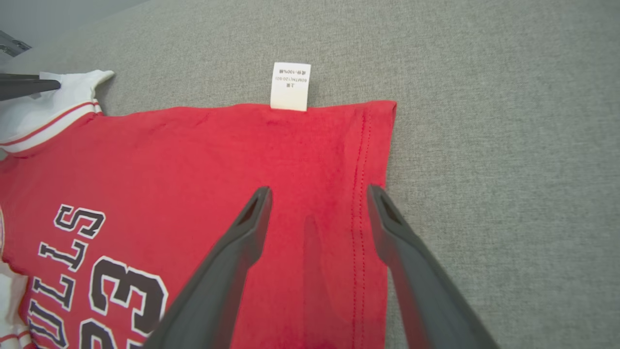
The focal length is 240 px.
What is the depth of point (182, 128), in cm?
19.6
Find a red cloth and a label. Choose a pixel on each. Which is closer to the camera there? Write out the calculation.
Red cloth: pixel (193, 155), depth ≈ 18.6 cm
Label: pixel (290, 86), depth ≈ 16.4 cm
Compare the depths: 16.4 < 18.6
Answer: label
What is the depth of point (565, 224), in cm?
12.2
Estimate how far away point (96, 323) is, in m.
0.173
